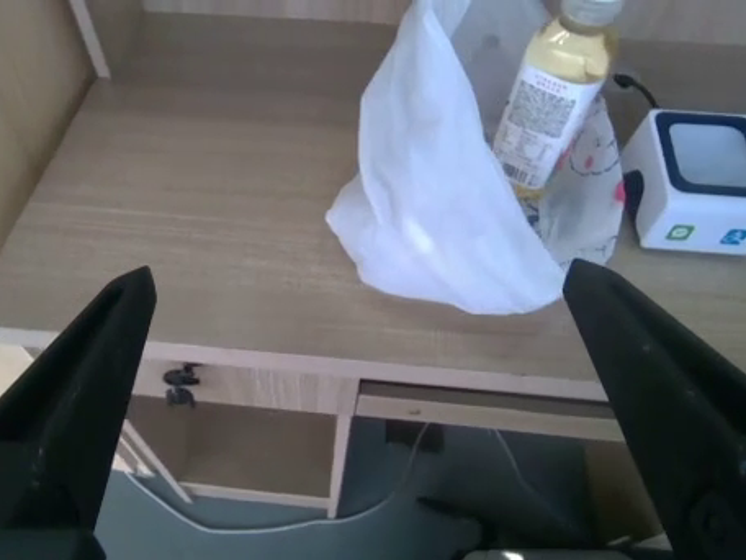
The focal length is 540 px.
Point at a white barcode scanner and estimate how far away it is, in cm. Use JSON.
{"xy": [705, 202], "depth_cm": 43.4}
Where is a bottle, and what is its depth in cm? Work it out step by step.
Location: (571, 49)
Edges: (518, 73), (586, 109)
Size in pixels = √((586 − 518)² + (109 − 73)²) = 77 px
Physical size ≈ 6.0 cm
Depth = focal length × physical size / size in pixels = 540 × 6.0 / 77 = 42.1 cm
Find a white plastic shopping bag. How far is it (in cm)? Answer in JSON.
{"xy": [444, 244], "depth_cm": 39.0}
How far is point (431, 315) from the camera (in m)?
0.431
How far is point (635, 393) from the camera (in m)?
0.104
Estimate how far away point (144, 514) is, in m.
1.019
